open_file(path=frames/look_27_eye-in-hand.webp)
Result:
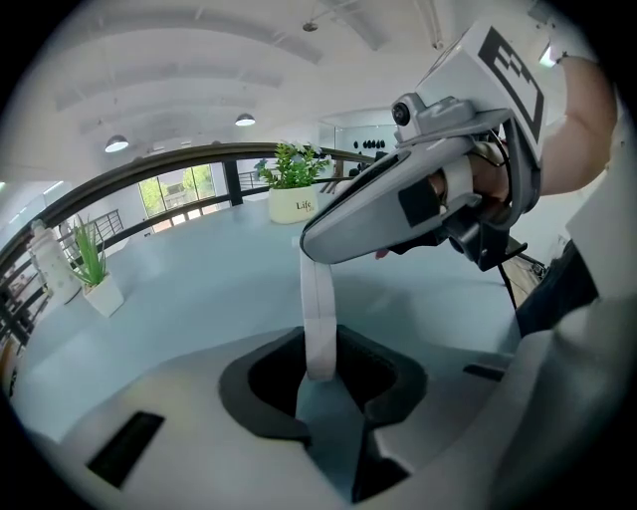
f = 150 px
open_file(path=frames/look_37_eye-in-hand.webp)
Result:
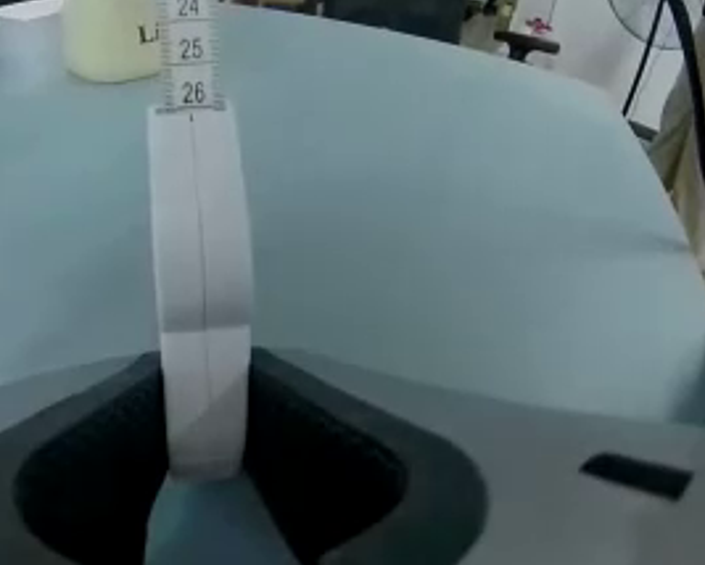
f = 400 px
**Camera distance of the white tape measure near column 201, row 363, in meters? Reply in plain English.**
Along the camera's viewing axis, the white tape measure near column 201, row 363 is 0.090 m out.

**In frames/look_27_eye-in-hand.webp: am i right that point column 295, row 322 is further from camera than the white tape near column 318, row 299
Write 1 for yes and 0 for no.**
1

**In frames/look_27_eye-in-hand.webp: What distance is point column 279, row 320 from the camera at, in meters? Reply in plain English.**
The camera's distance to point column 279, row 320 comes out to 0.125 m.

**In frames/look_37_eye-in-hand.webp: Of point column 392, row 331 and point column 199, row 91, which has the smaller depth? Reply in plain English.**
Checking point column 392, row 331 against point column 199, row 91, the one with less depth is point column 199, row 91.

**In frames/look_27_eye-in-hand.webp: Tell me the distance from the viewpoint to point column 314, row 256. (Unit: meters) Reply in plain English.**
Along the camera's viewing axis, point column 314, row 256 is 0.090 m out.

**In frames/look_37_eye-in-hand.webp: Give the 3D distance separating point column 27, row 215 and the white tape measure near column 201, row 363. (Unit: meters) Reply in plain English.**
Measured in 3D, the distance from point column 27, row 215 to the white tape measure near column 201, row 363 is 0.126 m.

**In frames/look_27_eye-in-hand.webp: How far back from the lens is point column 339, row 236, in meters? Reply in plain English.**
Along the camera's viewing axis, point column 339, row 236 is 0.077 m out.

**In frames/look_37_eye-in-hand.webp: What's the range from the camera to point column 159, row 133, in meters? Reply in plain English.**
From where the picture was taken, point column 159, row 133 is about 0.075 m away.

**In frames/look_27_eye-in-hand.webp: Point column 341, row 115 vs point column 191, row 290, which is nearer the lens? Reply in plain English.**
Between point column 341, row 115 and point column 191, row 290, the one closer to the camera is point column 191, row 290.

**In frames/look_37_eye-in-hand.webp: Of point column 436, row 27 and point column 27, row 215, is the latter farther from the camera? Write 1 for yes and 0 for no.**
0

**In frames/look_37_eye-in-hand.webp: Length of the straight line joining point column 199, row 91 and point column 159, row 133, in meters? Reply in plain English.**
The estimated distance from point column 159, row 133 to point column 199, row 91 is 0.014 m.

